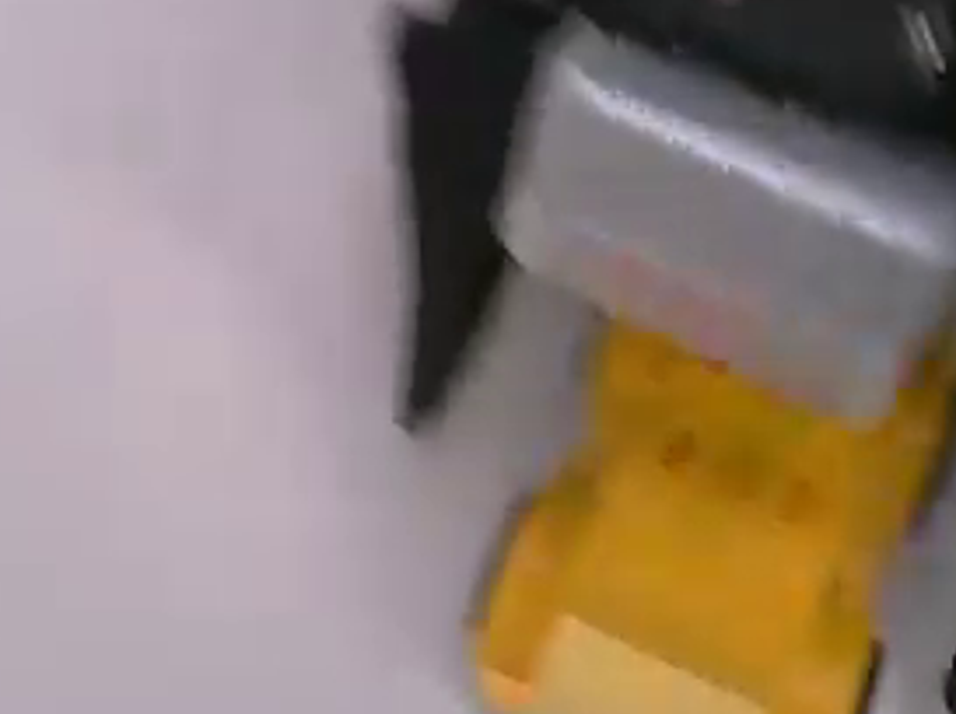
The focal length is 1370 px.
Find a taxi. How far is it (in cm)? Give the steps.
Position in the image: (705, 565)
Endpoints: (529, 501), (874, 608)
Apparent size = √((874 - 529)² + (608 - 501)²) = 361 px
Physical size ≈ 5.6 cm
Distance = focal length × physical size / apparent size = 1370 × 5.6 / 361 = 21.3 cm
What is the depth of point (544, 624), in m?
0.218
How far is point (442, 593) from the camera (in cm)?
25.2
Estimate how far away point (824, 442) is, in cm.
21.6
